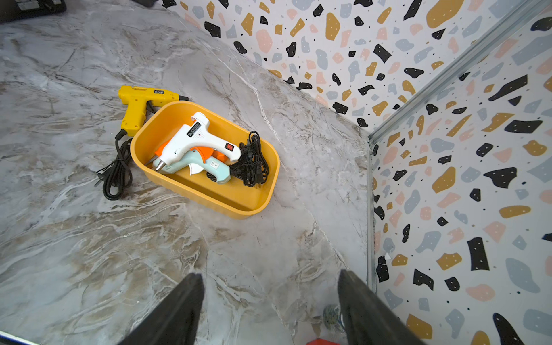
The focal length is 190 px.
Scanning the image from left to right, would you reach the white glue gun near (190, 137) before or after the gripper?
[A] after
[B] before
B
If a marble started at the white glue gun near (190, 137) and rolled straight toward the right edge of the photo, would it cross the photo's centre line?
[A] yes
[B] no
A
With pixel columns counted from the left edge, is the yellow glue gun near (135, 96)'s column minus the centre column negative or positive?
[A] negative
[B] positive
A
